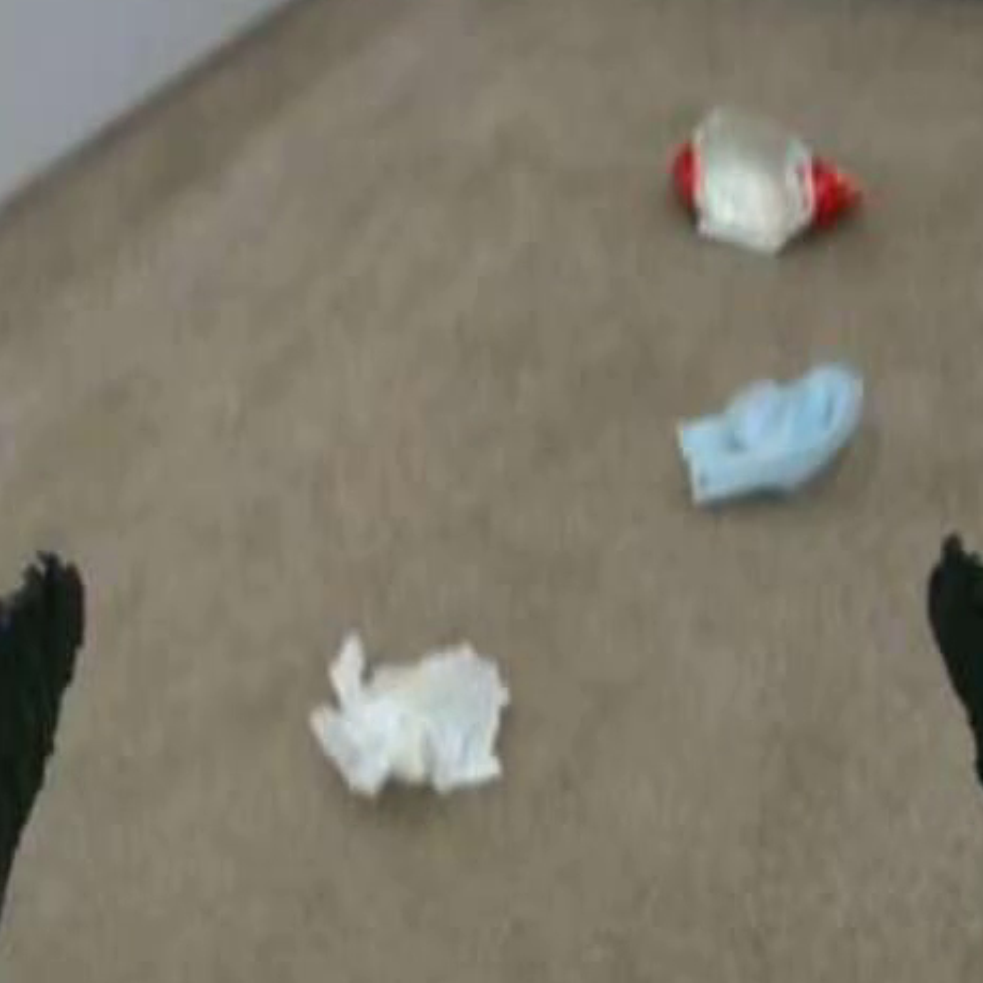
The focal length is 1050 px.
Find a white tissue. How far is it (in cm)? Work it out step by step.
Position in the image: (416, 722)
Edges: (316, 710), (497, 727)
Apparent size = √((497 − 316)² + (727 − 710)²) = 182 px
Actual size ≈ 10.2 cm
Depth = focal length × actual size / apparent size = 1050 × 10.2 / 182 = 58.8 cm
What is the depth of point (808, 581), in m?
0.636
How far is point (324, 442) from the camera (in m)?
0.759
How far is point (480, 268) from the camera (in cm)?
89.6
